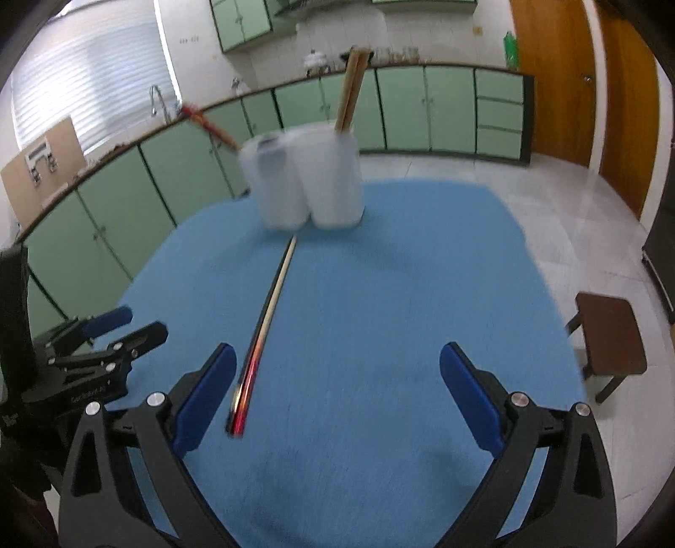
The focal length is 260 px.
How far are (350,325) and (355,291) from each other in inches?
1.51

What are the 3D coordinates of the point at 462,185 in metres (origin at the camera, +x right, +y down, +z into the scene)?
(0.200, -0.146, 0.367)

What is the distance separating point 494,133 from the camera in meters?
1.466

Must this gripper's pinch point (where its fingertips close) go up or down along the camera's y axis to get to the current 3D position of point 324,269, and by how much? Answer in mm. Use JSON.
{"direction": "up", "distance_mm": 42}

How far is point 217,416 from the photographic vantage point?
16.9 cm

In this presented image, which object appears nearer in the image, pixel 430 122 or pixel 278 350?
pixel 278 350

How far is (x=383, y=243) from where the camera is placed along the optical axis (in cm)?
28.8

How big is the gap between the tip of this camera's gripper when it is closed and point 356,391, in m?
0.065

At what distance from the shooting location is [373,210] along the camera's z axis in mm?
344

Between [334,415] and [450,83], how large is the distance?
2039mm

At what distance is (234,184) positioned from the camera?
1684 millimetres

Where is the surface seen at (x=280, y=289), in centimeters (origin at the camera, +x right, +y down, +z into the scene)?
(-5.9, 1.5, 26.0)

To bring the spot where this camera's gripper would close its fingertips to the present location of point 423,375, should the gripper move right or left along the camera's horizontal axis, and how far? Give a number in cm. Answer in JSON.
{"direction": "right", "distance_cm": 6.0}

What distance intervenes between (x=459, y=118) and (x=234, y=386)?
2070 millimetres

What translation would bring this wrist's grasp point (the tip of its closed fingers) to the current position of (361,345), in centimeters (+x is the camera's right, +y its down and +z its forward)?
(1.7, 1.9, 7.0)

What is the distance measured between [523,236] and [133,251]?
5.226ft

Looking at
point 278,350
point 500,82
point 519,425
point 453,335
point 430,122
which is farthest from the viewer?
point 430,122

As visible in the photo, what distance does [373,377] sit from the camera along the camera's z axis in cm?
17.7

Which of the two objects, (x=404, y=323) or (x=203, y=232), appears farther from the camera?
(x=203, y=232)

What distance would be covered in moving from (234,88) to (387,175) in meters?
1.828

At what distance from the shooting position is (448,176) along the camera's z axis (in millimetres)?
1515

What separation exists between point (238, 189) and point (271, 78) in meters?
1.612

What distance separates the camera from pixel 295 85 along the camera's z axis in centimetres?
173.9

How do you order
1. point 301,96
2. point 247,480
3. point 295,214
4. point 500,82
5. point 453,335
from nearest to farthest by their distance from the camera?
point 247,480 < point 453,335 < point 295,214 < point 500,82 < point 301,96

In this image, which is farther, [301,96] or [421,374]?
[301,96]

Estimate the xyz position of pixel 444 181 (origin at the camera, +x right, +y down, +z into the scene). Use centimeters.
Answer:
(17.5, -15.5, 38.2)

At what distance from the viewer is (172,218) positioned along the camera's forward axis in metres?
1.301
